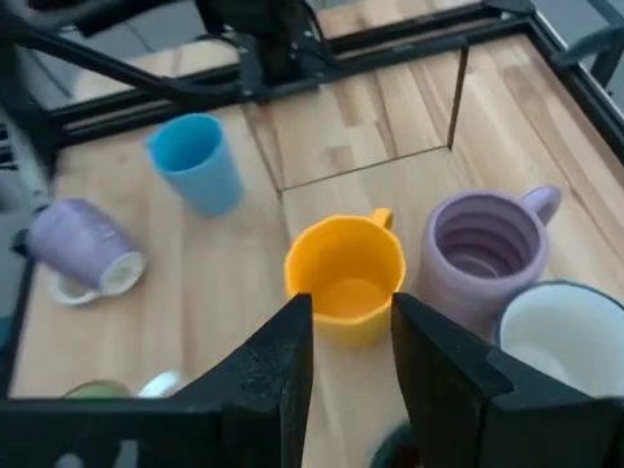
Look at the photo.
In camera coordinates, the spot at x=342, y=174 has a depth of 0.489 metres.
The 3D distance between the spot at x=334, y=164 and the spot at x=293, y=73 comes to 0.165 metres.
Looking through the camera, the orange mug at x=346, y=276 is about 0.399 metres away.
Between the spot at x=342, y=174 and the orange mug at x=346, y=276, the distance is 0.140 metres.
In terms of distance to the camera, between the spot at x=293, y=73 and the spot at x=488, y=157 the larger belongs to the spot at x=293, y=73.
